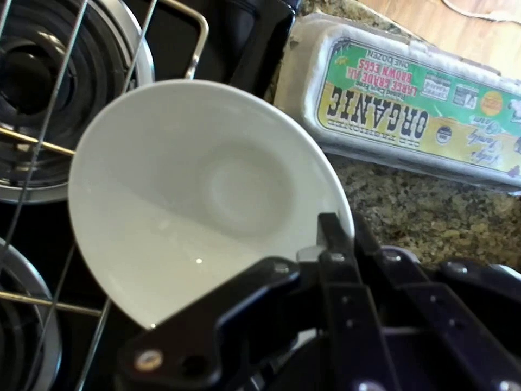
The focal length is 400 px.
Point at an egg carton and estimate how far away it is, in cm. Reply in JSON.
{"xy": [304, 75], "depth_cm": 30.4}
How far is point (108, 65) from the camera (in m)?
0.29
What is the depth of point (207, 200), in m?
0.20
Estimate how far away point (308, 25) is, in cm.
31.6
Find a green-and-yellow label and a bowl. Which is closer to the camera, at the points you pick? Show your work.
Green-and-yellow label: at (438, 117), depth ~ 33.4 cm
Bowl: at (172, 201), depth ~ 19.9 cm
Compare the depths: 19.9 < 33.4
Closer: bowl
